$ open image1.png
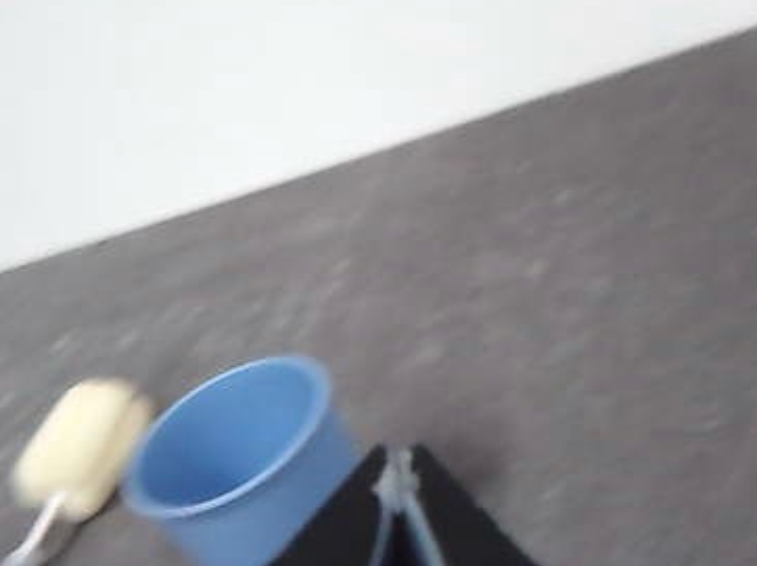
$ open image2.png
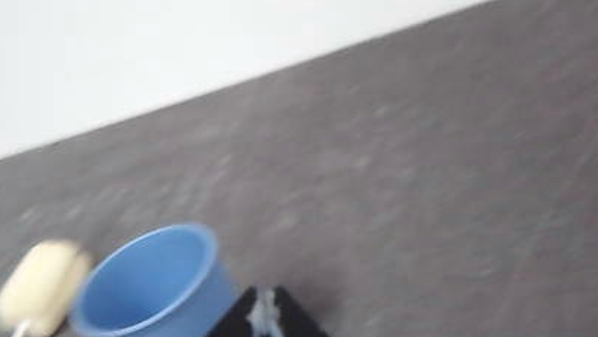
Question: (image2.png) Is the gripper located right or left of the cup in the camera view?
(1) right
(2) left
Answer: (1)

